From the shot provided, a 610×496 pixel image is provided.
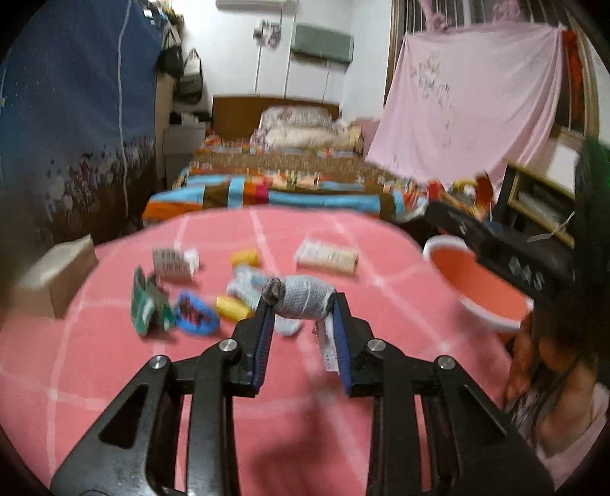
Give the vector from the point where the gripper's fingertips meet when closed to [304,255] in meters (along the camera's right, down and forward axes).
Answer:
(0.004, -0.022, 0.118)

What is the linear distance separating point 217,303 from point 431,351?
0.176 meters

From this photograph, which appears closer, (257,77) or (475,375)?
(475,375)

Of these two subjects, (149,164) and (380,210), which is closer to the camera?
(380,210)

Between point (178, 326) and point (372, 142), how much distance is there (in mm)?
2047

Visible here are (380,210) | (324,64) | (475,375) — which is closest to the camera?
(475,375)

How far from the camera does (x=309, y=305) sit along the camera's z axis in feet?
0.357

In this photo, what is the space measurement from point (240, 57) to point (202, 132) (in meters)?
1.026

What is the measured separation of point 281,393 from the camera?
4.88 inches

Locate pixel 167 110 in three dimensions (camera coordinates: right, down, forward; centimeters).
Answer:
(-128.7, -128.2, 173.3)

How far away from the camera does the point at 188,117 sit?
70.82 inches

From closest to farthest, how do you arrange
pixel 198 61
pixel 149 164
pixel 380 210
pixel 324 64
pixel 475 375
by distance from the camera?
1. pixel 475 375
2. pixel 380 210
3. pixel 149 164
4. pixel 198 61
5. pixel 324 64

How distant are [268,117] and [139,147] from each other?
4.211ft

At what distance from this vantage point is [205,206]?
0.616 meters

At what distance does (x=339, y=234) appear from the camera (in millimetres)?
302

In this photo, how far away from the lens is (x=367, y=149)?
2074 millimetres

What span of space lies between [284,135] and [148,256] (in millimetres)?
1932

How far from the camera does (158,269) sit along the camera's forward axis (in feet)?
0.632

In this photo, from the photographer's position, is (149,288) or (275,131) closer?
(149,288)

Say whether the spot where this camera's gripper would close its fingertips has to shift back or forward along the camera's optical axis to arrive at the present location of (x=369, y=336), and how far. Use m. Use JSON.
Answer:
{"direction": "back", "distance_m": 0.046}

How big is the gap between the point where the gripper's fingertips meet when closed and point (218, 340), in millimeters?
73

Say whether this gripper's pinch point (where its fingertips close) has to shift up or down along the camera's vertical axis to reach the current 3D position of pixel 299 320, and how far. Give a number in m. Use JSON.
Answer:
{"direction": "down", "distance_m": 0.025}

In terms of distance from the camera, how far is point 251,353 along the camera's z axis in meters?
0.074

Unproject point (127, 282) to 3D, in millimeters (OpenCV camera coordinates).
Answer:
(-176, 40, 187)

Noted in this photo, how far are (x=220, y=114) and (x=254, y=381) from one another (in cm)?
259.3

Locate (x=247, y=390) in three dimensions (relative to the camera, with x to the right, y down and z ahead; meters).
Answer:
(-0.017, 0.047, 0.064)

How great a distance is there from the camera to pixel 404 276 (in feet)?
0.790
